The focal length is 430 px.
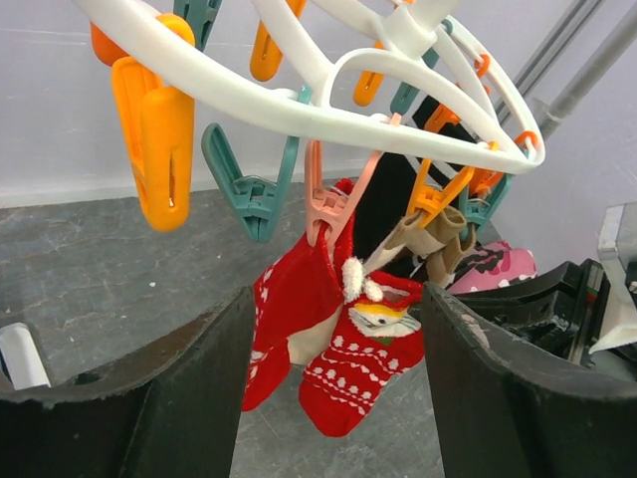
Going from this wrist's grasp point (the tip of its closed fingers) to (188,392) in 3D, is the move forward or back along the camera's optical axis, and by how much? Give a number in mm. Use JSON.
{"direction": "back", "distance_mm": 66}

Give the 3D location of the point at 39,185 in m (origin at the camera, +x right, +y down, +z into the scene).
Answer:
(-0.380, -0.073, 0.606)

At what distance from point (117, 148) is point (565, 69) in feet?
2.376

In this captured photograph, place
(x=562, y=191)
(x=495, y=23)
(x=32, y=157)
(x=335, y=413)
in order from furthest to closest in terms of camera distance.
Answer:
(x=562, y=191), (x=495, y=23), (x=32, y=157), (x=335, y=413)

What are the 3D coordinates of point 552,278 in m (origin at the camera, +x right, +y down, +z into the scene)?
(0.147, 0.025, 0.260)

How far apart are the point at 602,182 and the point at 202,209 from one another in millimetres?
649

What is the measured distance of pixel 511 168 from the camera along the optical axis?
0.761 feet

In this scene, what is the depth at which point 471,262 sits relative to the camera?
2.296ft

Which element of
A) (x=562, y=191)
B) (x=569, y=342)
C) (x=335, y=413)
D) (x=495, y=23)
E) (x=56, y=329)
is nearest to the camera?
(x=569, y=342)

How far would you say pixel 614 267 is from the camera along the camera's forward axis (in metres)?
0.204

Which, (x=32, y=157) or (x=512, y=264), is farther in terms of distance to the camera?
(x=512, y=264)

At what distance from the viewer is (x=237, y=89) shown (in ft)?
0.377

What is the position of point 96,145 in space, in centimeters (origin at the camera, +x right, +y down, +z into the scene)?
(-29.8, -12.5, 59.3)

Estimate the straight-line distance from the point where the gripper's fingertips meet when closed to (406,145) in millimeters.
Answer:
67

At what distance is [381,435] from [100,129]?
0.542 metres

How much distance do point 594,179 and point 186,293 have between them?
2.201ft

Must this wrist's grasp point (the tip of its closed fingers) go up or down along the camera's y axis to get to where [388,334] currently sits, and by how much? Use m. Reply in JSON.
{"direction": "down", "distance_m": 0.061}

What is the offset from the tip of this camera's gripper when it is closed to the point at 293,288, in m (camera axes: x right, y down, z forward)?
(-0.023, 0.015, 0.148)

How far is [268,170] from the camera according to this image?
0.751 metres

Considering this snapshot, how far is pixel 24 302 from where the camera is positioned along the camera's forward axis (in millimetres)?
529

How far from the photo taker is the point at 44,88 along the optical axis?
506 mm

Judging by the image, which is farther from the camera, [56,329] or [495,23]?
[495,23]

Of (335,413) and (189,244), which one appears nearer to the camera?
(335,413)

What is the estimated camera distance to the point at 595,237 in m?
0.704

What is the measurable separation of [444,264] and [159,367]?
9.63 inches

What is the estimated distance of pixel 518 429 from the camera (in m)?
0.064

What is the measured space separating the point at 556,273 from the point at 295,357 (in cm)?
26.7
